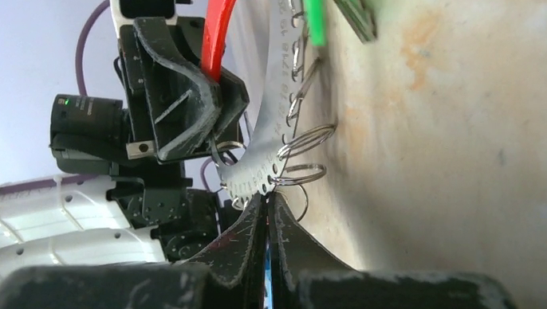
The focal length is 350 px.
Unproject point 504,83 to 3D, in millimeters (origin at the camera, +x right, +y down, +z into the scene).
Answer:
(29, -9, 42)

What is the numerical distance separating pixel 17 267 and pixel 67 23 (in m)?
0.421

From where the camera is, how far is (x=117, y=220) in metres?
0.358

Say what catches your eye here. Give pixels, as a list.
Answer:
- flat perforated band (269,116)

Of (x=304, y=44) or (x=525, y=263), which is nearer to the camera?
(x=525, y=263)

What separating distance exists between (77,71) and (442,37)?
0.697m

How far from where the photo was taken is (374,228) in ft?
0.345

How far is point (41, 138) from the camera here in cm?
65.7

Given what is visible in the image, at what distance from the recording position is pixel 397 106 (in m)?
0.071

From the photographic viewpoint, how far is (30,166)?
0.673 metres

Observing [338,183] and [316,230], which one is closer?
[338,183]

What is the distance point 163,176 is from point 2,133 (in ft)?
1.636

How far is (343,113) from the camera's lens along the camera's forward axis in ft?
0.351

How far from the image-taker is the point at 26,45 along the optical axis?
594 mm

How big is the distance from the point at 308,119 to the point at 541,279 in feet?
0.377

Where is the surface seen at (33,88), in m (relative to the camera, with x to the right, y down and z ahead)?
(-0.433, -0.120, 0.622)

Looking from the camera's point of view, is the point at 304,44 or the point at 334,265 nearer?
the point at 334,265

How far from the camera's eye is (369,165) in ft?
0.314
